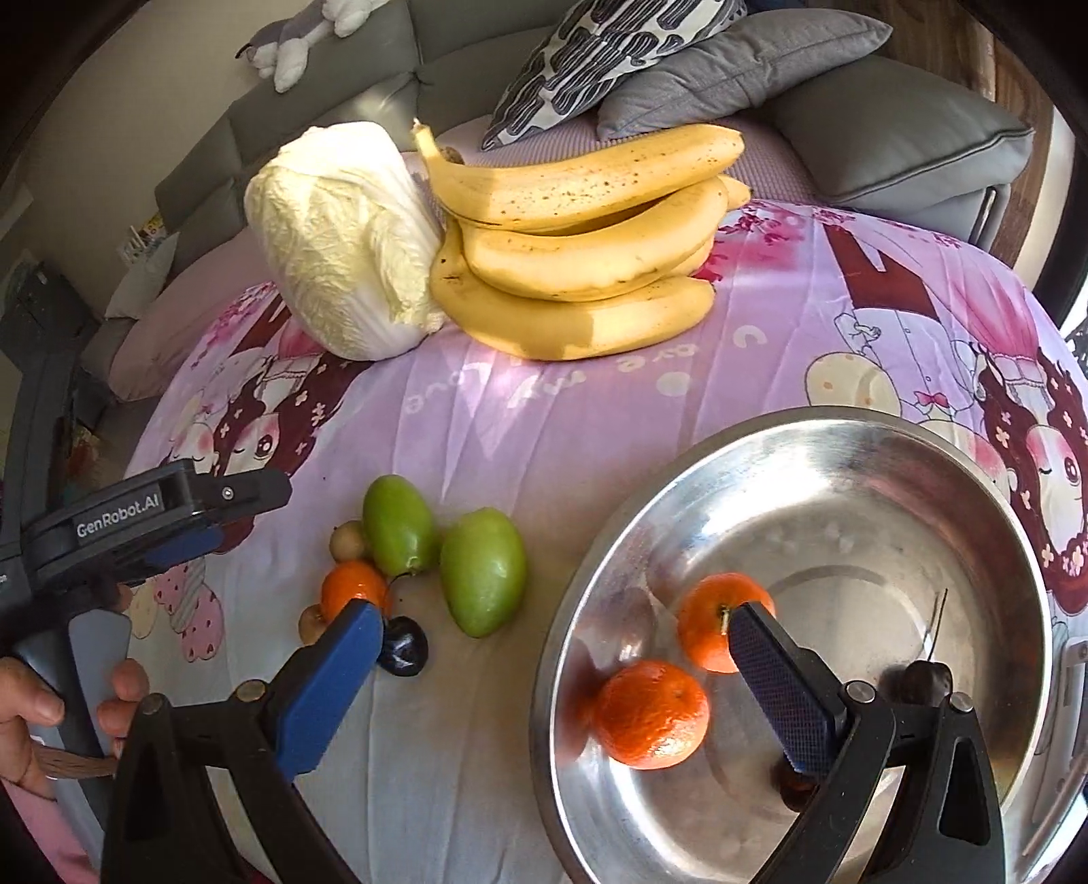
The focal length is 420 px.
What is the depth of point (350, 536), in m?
0.19
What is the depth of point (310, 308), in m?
0.20
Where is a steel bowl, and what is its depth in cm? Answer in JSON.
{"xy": [867, 526], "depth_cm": 14.8}
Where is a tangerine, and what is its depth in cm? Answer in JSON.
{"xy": [651, 713], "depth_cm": 11.6}
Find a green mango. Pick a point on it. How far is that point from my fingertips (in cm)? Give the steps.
Where the fingertips would meet: at (555, 594), depth ≈ 12.9 cm
Green mango: at (481, 566), depth ≈ 15.7 cm
Forward = object depth − fingertip depth = 15.7 − 12.9 = 2.8 cm
Right of the fingertips ≈ -2.8 cm
Down from the fingertips ≈ -0.3 cm
Total distance = √(forward² + right² + down²) = √(2.8² + (-2.8)² + (-0.3)²) = 4.0 cm
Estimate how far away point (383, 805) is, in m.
0.14
